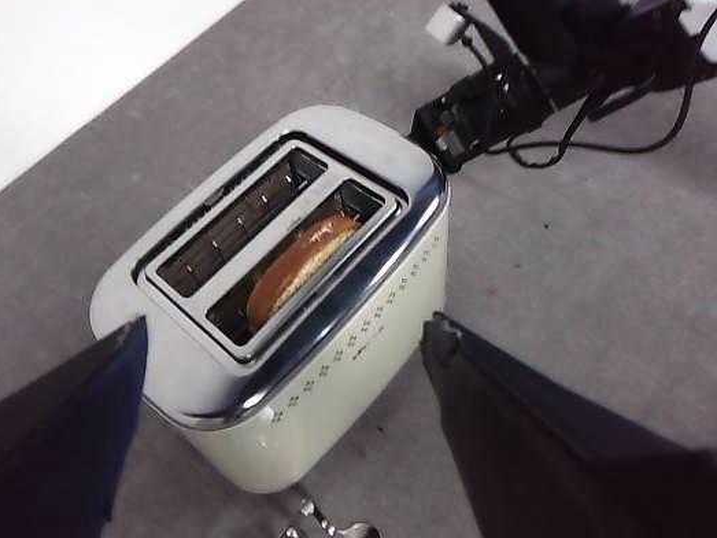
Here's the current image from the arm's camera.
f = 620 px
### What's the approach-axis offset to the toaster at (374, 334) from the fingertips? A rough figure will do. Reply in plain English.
Projected onto the approach axis, the distance from the fingertips to the toaster at (374, 334) comes to 252mm.

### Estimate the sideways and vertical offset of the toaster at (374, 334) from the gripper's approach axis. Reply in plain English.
The sideways and vertical offset from the gripper's axis to the toaster at (374, 334) is 59mm to the right and 156mm down.

